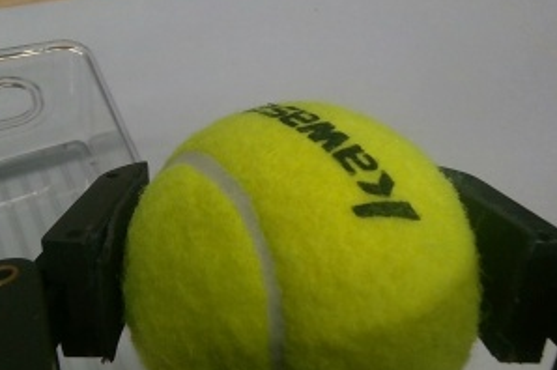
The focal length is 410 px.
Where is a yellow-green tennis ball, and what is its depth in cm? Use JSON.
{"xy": [299, 284], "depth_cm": 5.8}
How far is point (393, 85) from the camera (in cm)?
31.7
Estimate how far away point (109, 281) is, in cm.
7.5
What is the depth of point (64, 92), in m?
0.232
